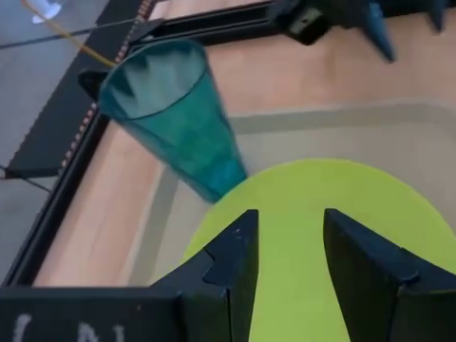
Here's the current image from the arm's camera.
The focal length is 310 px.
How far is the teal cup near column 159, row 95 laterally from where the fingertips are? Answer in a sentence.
My estimate is 11cm left.
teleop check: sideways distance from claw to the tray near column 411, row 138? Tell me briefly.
14cm right.
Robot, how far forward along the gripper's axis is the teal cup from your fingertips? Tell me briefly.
Still 19cm.
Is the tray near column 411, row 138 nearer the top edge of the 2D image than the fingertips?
Yes.
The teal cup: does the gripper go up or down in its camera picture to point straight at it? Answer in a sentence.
Shift up.
